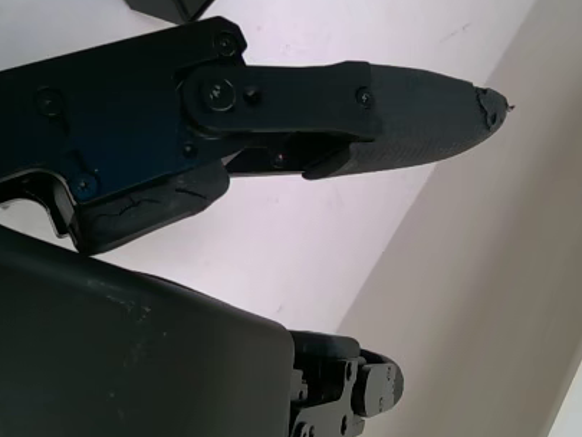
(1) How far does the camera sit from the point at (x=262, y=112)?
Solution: Around 9.1 cm.
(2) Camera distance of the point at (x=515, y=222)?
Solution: Around 70.3 cm.
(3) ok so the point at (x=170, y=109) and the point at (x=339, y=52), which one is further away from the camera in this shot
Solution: The point at (x=339, y=52).
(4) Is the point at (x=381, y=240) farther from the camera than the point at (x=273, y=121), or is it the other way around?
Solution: The point at (x=381, y=240).
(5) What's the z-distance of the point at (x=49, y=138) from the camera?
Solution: Around 7.6 cm.
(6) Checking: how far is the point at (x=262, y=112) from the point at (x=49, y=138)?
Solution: Around 3.3 cm.
